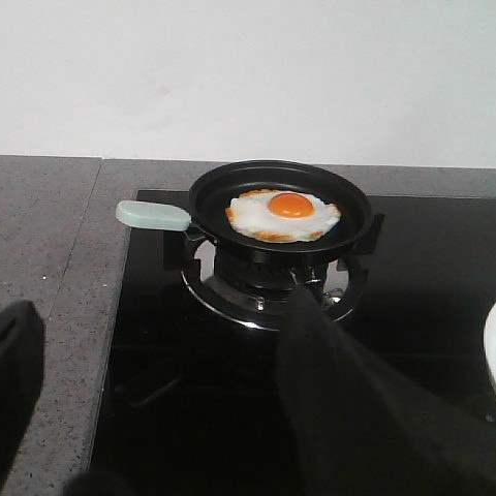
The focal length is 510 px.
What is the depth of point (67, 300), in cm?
48.3
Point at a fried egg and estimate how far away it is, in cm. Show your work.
Pixel: (272, 216)
Opposite edges: (226, 212), (337, 221)
Size in the image = sqrt((337 - 226)**2 + (221 - 212)**2) = 111 px
True size ~ 10.1 cm
Distance from the camera = focal length * true size / size in the image = 510 * 10.1 / 111 = 46.4 cm
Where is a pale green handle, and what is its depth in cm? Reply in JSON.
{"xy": [136, 214], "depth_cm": 39.0}
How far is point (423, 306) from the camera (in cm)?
47.3
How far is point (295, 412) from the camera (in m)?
0.11
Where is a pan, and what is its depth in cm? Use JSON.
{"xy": [212, 191], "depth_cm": 51.0}
